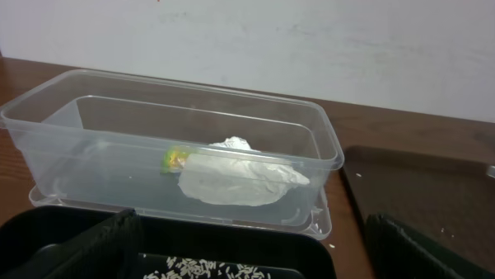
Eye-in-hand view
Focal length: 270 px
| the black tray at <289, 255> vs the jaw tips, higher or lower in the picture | Lower |
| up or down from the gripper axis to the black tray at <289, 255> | Down |
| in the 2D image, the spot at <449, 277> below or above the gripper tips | Below |
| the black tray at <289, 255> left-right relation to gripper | Right |
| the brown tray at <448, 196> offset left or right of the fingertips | 280 mm to the right |
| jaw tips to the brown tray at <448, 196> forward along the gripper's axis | 232 mm |
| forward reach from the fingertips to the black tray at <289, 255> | 100 mm |
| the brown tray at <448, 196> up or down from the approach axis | Down |
